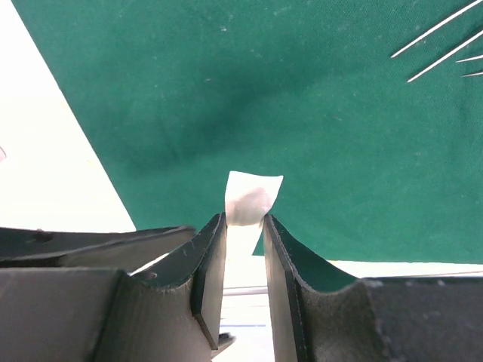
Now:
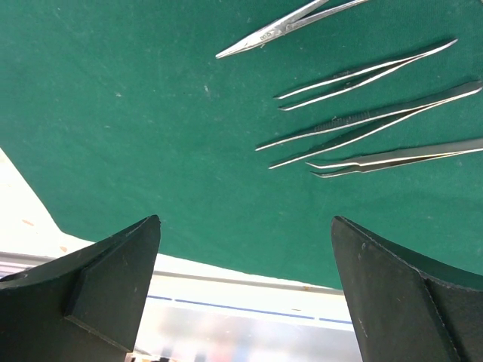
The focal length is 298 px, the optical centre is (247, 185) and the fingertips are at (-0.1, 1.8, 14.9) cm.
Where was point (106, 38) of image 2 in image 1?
out of view
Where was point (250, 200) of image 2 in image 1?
[378, 143]
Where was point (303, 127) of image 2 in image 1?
[456, 3]
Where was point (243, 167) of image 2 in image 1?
[371, 93]
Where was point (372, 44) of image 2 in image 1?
out of view
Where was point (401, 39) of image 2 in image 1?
out of view
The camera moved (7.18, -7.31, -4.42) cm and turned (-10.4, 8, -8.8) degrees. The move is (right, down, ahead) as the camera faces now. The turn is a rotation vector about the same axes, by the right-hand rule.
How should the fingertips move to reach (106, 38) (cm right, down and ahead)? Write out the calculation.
Same point in image 1: out of view, so can't triangulate
Depth by eye ≈ 18.4 cm
Right of the camera ≈ -8.8 cm
Down from the camera ≈ -9.3 cm
From the fingertips = (right, down, depth) - fingertips = (-8.8, -9.3, 18.4) - (-0.1, 1.8, 14.9) = (-8.7, -11.1, 3.5) cm
Between the fingers? no
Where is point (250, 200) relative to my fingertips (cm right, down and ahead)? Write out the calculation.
Same point in image 1: (378, 143)
Lens distortion: small
Corrected for the turn = (378, 143) rotated by (10.4, -8, 8.8) degrees = (344, 107)
Parallax in x = 344 - 250 = 94 px
Pixels from centre = 344 - 247 = 97 px
Depth = (focal length · move right - pixels from centre · move ahead) / parallax = (298 · 7.18 - 97 · (-4.42)) / 94 = (2139.64 - (-428.74)) / 94 = 2568.38 / 94 = 27.3 cm
Right of the camera = (x - centre x) · depth / focal length = (250 - 247) · 27.3 / 298 = 0.3 cm
Down from the camera = (y - centre y) · depth / focal length = (200 - 185) · 27.3 / 298 = 1.4 cm
From the fingertips = (right, down, depth) - fingertips = (0.3, 1.4, 27.3) - (-0.1, 1.8, 14.9) = (0.4, -0.4, 12.4) cm
Between the fingers? no
